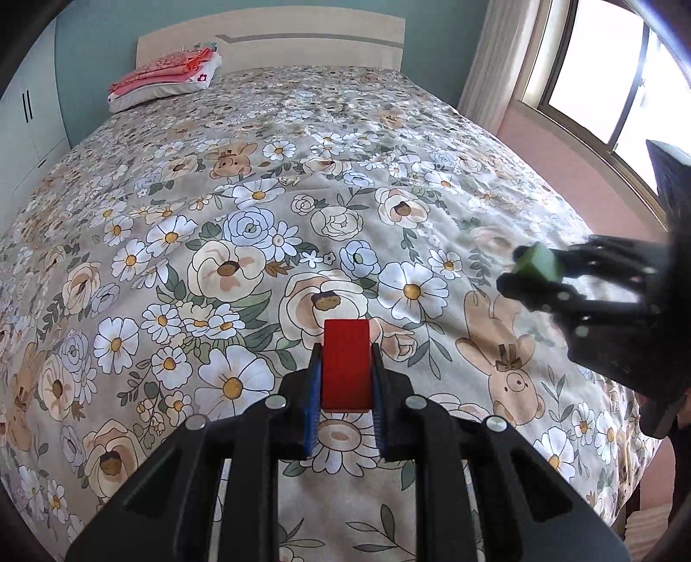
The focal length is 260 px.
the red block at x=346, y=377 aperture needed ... 0.020 metres
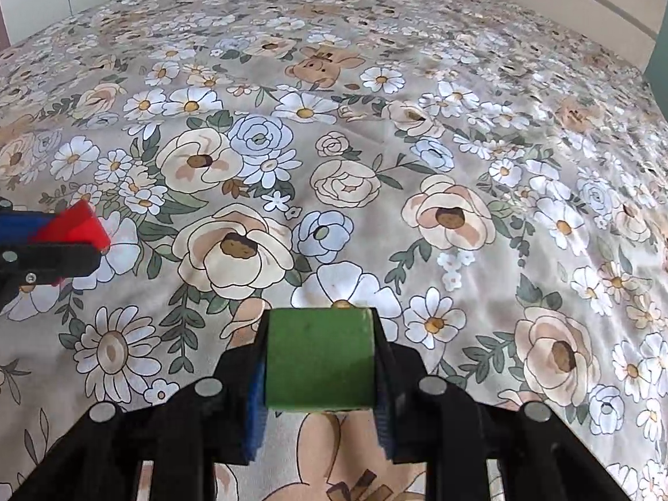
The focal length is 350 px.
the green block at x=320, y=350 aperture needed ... 0.030 metres
